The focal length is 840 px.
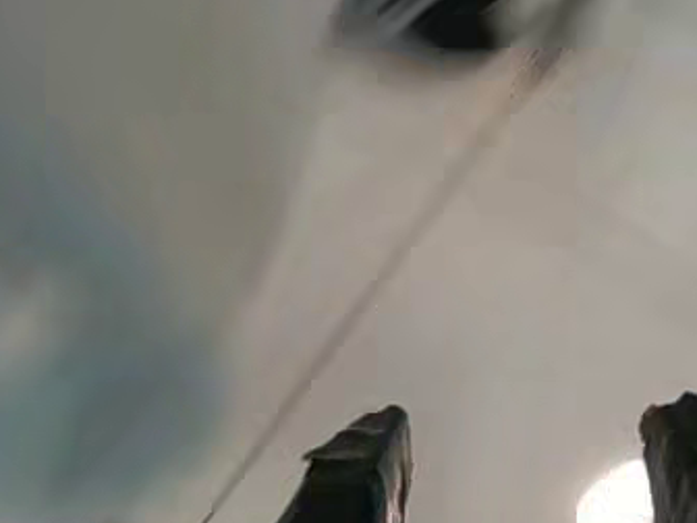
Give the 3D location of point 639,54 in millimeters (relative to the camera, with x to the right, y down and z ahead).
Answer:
(288, -204, 814)

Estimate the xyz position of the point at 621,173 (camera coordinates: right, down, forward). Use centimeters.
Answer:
(26.1, -8.5, 78.2)

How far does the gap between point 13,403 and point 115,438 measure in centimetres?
11.1

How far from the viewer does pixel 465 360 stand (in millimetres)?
751

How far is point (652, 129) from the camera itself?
0.790m

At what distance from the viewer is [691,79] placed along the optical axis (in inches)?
31.48

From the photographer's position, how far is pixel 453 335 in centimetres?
75.9

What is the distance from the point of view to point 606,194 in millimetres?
778

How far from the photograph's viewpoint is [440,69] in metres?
0.835

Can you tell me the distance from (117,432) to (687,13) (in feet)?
2.248

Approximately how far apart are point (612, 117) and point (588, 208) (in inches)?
3.81

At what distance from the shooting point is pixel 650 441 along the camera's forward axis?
0.323 feet

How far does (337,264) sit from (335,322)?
5.6 cm

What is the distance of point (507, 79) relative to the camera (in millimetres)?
823

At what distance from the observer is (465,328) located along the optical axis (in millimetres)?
760

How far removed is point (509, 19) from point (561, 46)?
59mm

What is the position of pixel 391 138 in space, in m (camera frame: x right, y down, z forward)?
(0.043, -0.119, 0.820)
